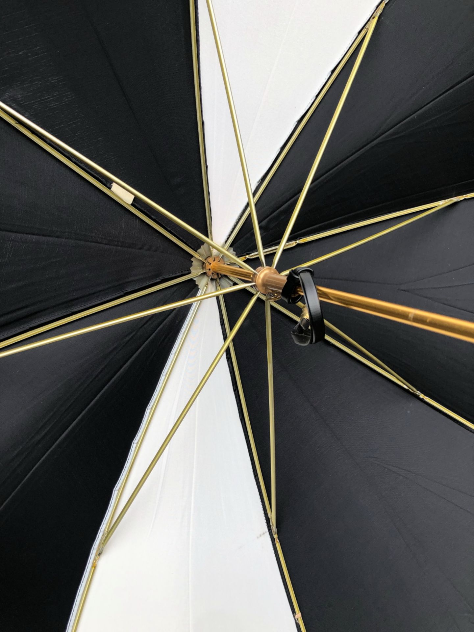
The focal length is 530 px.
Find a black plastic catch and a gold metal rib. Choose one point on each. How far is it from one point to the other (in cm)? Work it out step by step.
Black plastic catch: at (311, 310), depth: about 33.9 cm
Gold metal rib: at (326, 137), depth: about 46.1 cm
Gap in the image plane: about 15.5 cm
Depth gap = 46.1 - 33.9 = 12.2 cm
Total distance = sqrt(gap in the image plane^2 + depth gap^2) = sqrt(15.5^2 + 12.2^2) = 19.7 cm
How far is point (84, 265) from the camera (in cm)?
45.0
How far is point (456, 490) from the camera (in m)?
0.483
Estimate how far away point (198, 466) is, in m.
0.492
